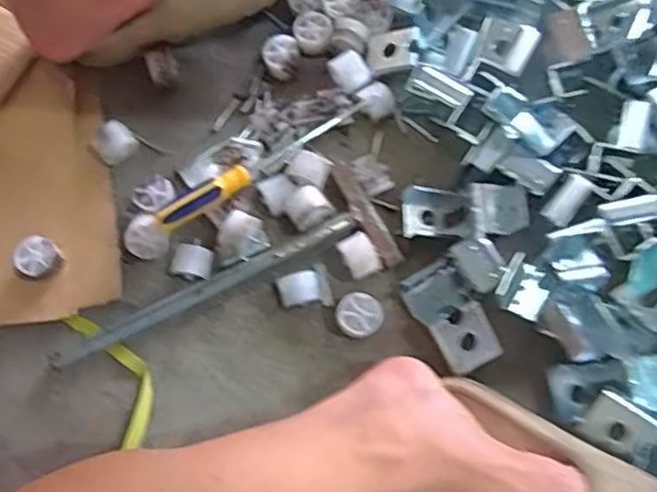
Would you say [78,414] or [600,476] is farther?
[78,414]

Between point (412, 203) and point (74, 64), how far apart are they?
359 mm

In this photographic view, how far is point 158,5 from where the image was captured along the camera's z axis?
60.5cm

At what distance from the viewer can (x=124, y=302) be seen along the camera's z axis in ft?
1.915

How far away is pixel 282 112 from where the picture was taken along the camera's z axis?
0.628 metres

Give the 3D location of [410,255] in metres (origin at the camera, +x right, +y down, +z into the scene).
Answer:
(0.071, 0.008, 0.590)

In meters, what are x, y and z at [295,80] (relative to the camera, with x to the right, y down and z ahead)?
(-0.032, -0.161, 0.649)

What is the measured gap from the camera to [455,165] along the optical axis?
0.616 meters

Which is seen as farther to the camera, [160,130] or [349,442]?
[160,130]

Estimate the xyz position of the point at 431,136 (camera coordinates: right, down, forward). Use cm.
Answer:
(9.7, -10.4, 63.7)

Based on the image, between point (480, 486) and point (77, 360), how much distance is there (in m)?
0.347

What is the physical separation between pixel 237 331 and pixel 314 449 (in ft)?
0.599

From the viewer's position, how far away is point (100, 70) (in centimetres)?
66.0

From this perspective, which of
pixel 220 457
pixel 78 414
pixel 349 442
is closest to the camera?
pixel 220 457

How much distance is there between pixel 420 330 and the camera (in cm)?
58.4

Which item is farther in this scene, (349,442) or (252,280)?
(252,280)

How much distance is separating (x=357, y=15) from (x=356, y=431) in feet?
1.315

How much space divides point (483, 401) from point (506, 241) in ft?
0.441

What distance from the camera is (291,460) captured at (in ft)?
1.334

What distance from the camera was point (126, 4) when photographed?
0.577 m

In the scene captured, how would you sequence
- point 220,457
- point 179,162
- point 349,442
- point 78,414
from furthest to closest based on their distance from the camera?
point 179,162 → point 78,414 → point 349,442 → point 220,457

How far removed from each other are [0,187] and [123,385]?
0.210 meters

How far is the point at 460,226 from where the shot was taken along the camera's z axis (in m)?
0.586
